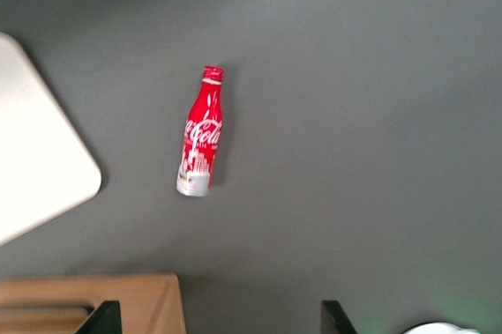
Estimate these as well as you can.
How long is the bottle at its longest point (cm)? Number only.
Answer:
18.4
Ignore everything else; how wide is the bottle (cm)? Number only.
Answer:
4.8
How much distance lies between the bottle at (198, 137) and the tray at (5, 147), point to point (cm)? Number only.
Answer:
31.6
